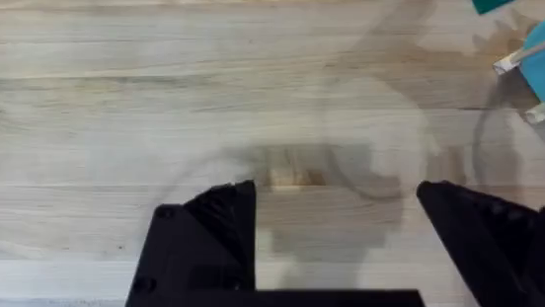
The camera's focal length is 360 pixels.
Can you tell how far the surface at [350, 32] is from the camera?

around 45.0 cm

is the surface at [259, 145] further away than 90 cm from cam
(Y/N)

N

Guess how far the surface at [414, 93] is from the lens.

around 44.3 cm

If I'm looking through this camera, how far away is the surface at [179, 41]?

around 45.1 cm

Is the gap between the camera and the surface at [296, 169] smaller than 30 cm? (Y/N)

N

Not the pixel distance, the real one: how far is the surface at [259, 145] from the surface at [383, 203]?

around 16.4 cm

